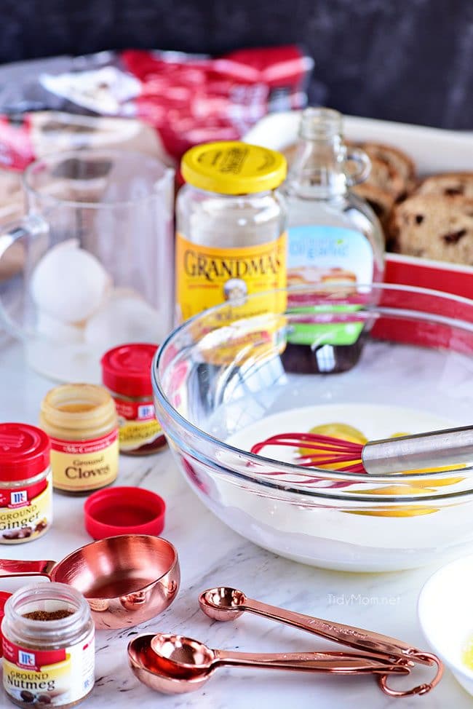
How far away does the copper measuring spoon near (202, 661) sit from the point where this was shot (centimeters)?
75.0 centimeters

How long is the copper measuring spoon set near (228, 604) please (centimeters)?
15.3 centimeters

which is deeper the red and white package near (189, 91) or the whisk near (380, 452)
the red and white package

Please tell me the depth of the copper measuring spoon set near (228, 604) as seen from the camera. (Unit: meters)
0.791 meters

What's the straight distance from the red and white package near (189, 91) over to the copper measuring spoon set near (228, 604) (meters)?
0.585 meters

